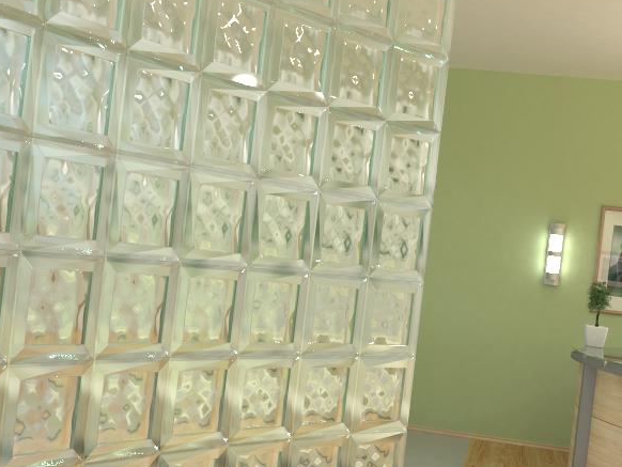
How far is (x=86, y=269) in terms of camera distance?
5.92 feet

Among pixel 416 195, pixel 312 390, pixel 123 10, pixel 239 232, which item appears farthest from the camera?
pixel 416 195

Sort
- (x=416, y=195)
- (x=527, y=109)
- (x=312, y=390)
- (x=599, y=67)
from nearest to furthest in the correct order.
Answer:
(x=312, y=390) < (x=416, y=195) < (x=599, y=67) < (x=527, y=109)

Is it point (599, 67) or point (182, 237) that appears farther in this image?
point (599, 67)

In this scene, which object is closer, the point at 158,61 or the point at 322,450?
the point at 158,61

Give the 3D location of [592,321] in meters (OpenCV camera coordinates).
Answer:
(2.63, 0.82, 8.72)

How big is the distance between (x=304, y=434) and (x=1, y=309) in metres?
0.89

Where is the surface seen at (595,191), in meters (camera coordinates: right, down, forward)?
(2.66, -0.39, 8.76)

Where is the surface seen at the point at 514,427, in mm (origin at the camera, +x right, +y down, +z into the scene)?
(1924, 1838, 8842)

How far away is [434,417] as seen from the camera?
9.00 metres

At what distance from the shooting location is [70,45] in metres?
1.73

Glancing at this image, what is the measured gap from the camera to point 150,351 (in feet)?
6.39

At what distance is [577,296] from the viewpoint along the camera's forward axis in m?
8.76

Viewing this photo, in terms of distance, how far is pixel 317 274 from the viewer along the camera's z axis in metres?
2.29

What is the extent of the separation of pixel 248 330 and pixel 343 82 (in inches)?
25.5

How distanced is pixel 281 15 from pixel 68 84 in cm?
60

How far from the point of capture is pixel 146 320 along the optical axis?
6.36 feet

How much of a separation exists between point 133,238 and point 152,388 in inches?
12.5

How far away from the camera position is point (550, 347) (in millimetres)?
8794

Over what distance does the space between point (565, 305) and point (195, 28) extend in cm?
737

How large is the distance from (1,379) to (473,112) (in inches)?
306

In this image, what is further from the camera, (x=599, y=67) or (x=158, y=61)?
(x=599, y=67)

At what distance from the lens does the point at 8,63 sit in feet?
5.35
